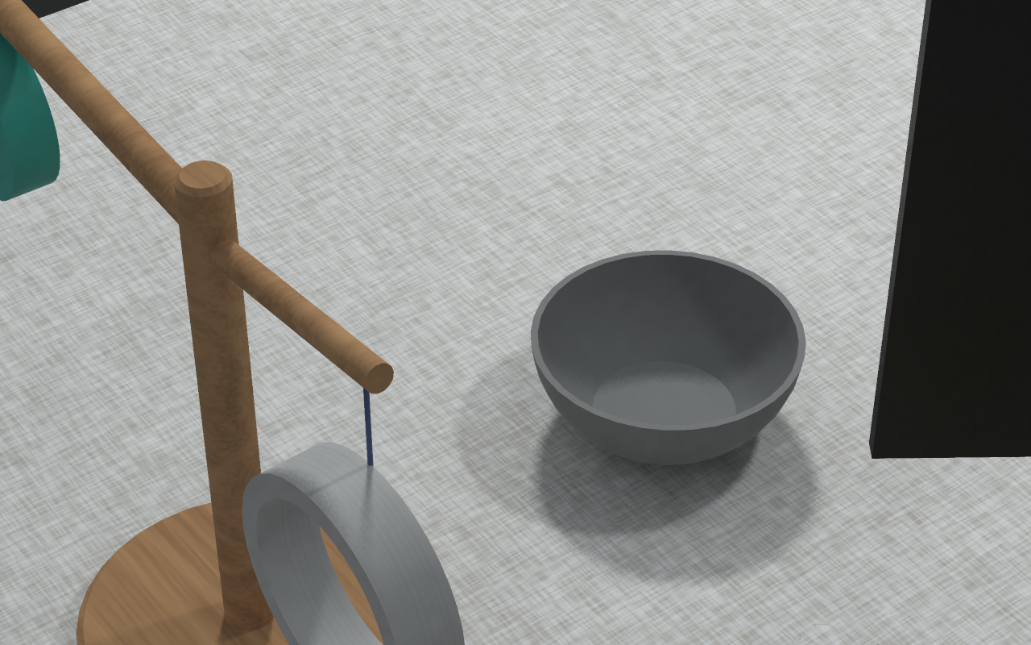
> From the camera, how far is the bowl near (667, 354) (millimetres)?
Maybe 1048 mm.
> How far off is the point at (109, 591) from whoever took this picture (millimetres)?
Depth: 932 mm.
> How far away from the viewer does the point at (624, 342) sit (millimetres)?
Depth: 1047 mm.
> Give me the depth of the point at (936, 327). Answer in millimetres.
About 809 mm from the camera.
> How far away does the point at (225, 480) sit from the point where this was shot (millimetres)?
About 865 mm.
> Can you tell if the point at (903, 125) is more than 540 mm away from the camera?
Yes
